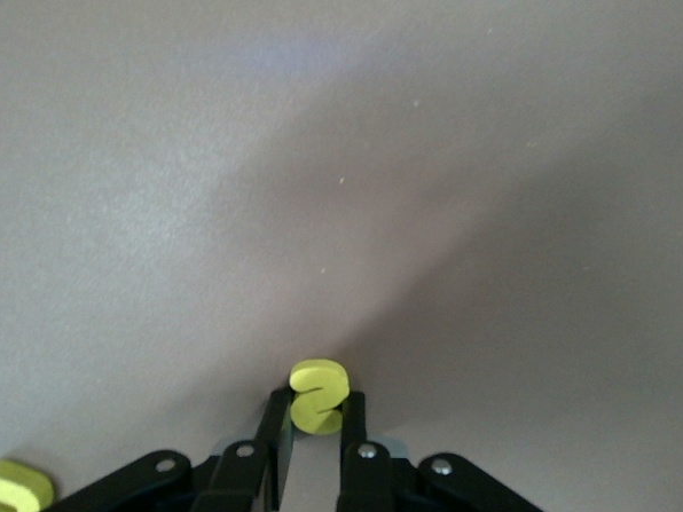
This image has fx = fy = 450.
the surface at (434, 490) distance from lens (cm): 10.3
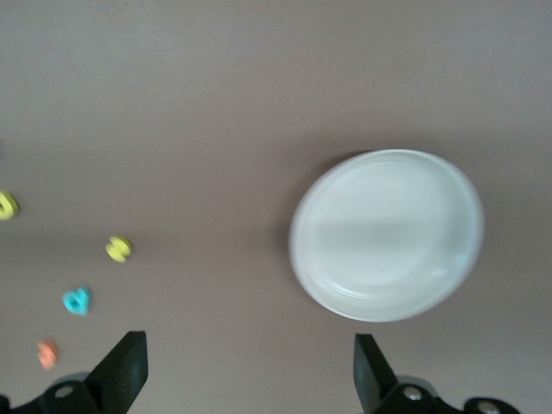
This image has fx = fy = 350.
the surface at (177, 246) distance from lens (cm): 39.5
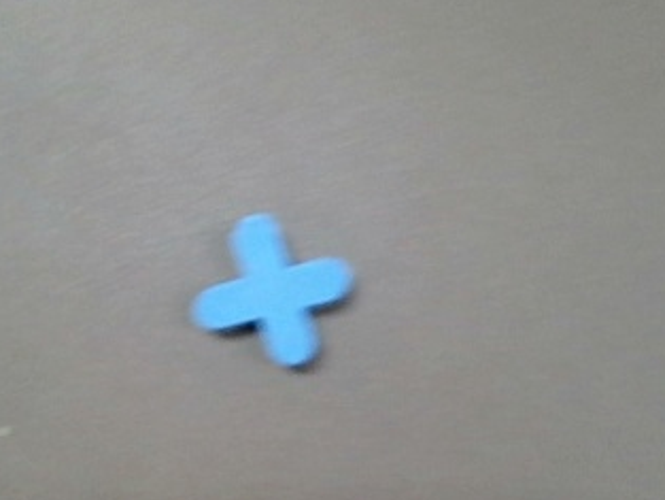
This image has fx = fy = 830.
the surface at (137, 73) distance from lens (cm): 17.7
